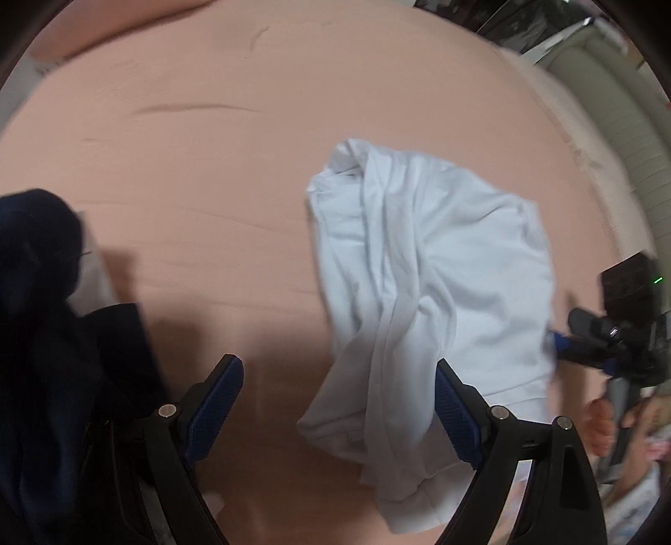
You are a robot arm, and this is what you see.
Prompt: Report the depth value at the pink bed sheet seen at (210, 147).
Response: 7.3 inches

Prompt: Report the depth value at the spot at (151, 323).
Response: 5.6 inches

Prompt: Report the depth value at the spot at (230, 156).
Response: 7.3 inches

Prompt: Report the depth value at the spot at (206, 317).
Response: 6.0 inches

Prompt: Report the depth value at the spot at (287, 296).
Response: 6.6 inches

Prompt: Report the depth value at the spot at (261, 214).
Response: 7.0 inches

